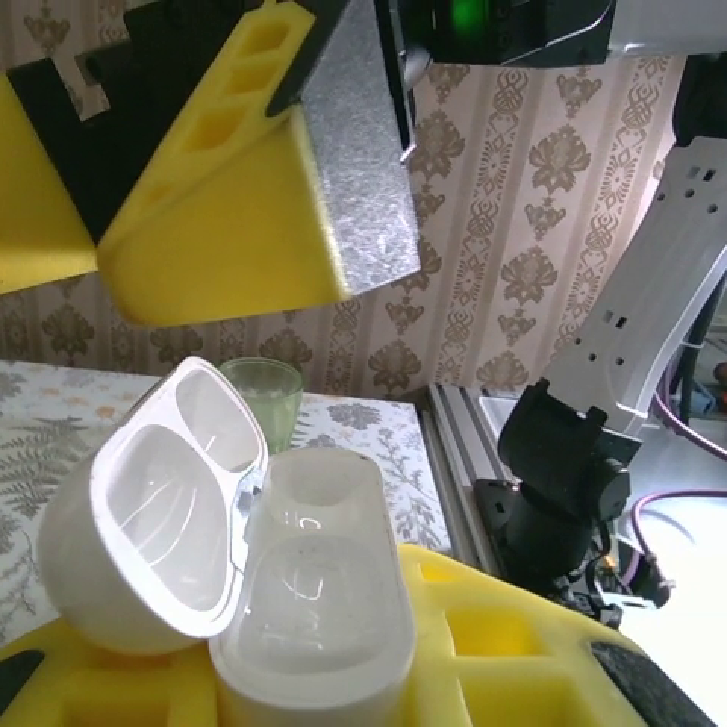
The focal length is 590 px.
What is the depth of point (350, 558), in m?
0.069
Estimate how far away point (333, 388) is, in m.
0.777
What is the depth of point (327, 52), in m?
0.091
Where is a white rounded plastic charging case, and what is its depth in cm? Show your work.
Location: (180, 538)
Endpoints: (81, 462), (410, 657)
Size in the image = sqrt((410 - 81)^2 + (657 - 462)^2) = 382 px
Physical size: about 3.7 cm
Depth = focal length * physical size / size in the image = 590 * 3.7 / 382 = 5.7 cm
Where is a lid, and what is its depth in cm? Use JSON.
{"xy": [176, 477], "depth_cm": 6.9}
